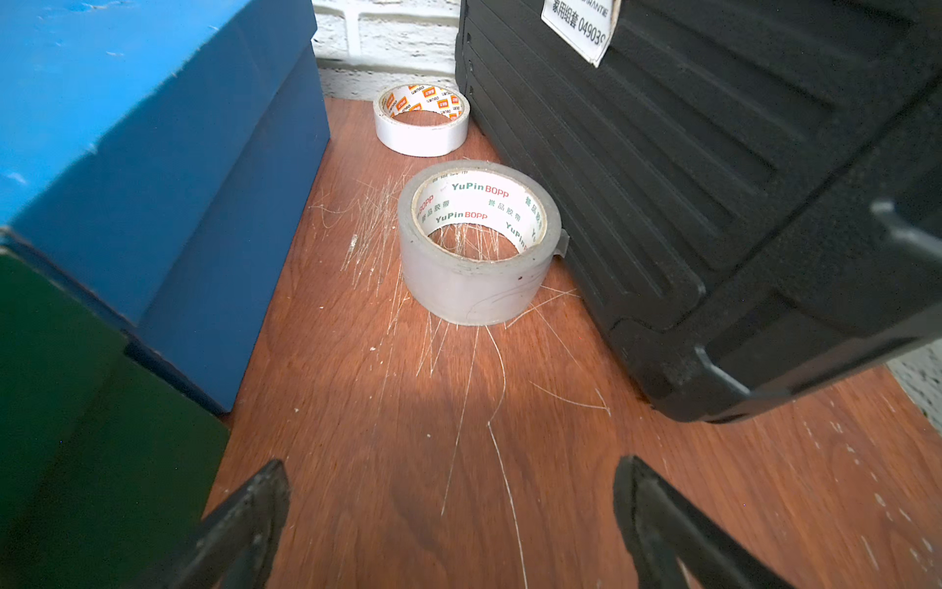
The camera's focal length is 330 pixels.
Hey, can you tell whether the gripper is left or right of the blue shoebox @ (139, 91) in this picture? right
Does 10 centimetres of forward motion undershoot the blue shoebox, in terms of where the gripper's fingertips end up? no
With respect to the camera, is the blue shoebox moved farther or closer when it's brought to the white tape roll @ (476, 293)? farther
With the gripper camera fixed, should the black case @ (734, 160) be shifted right or left to centre it horizontally? left
Would a 10 centimetres advance of the gripper leave its fingertips short of the spot where they're even with the black case @ (734, 160)? no
Which direction in the image, down or up, should the white tape roll be moved toward the black case @ (734, 160)? up
If you use the blue shoebox as a reference, is the white tape roll on the left or the right in the photo? right
In the wrist camera image, which vertical direction is the blue shoebox from the white tape roll? Reply with down or up. up
